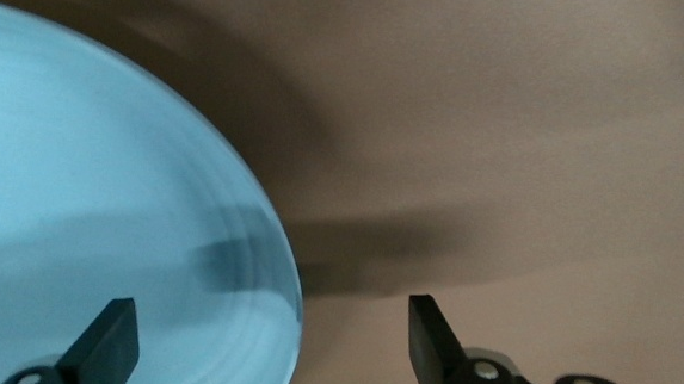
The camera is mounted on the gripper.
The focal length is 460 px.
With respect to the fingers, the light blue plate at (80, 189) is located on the left.
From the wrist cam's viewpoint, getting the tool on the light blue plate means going up.
